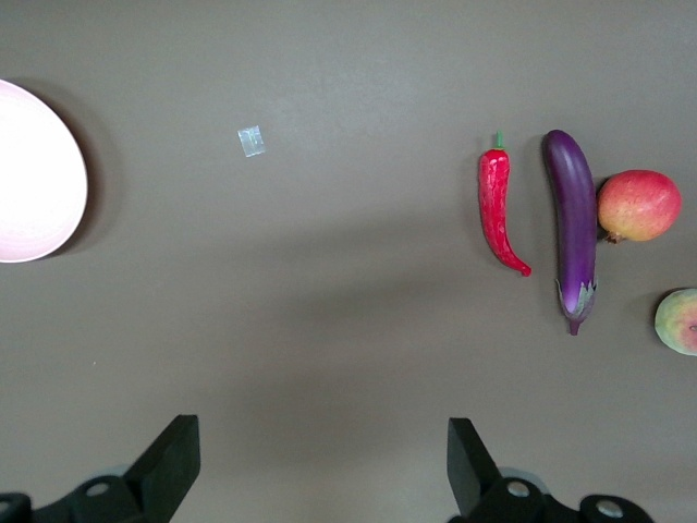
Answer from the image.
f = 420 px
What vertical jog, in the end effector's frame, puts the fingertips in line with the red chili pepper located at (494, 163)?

Shift 0.147 m up.

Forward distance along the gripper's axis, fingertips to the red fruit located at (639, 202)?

0.284 m more.

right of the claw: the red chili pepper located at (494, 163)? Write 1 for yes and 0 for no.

1

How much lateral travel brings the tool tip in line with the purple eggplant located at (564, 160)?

0.241 m right.

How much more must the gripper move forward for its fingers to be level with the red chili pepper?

It's 0.310 m.

